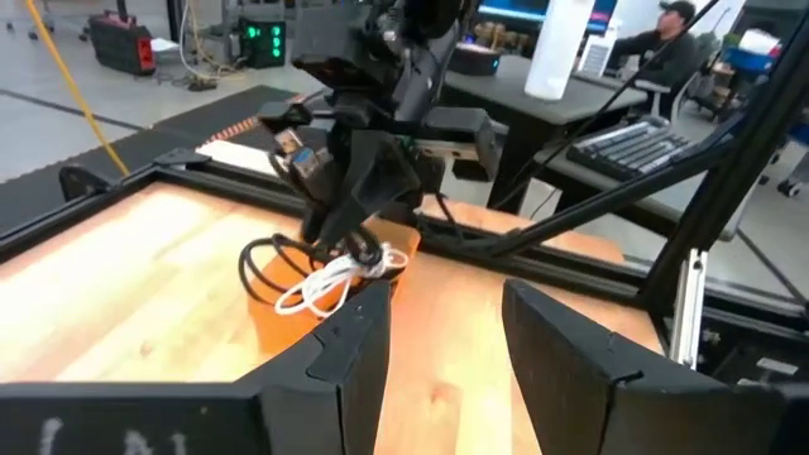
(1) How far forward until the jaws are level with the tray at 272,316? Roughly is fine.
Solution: ~21 centimetres
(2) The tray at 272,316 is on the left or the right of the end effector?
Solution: left
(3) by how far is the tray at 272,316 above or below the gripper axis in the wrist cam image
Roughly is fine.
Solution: 13 centimetres down
